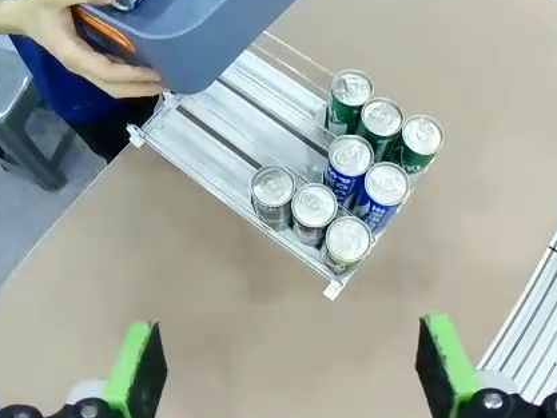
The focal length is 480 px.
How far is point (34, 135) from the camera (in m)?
1.645
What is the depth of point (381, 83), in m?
0.742
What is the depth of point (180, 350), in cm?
59.9
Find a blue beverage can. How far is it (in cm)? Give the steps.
Pixel: (350, 152)
Edges: (329, 161), (363, 176)
Size in the image = √((363 - 329)² + (176 - 161)²) = 37 px
Real size ≈ 4.2 cm
Depth = focal length · real size / size in the image = 480 · 4.2 / 37 = 54.5 cm
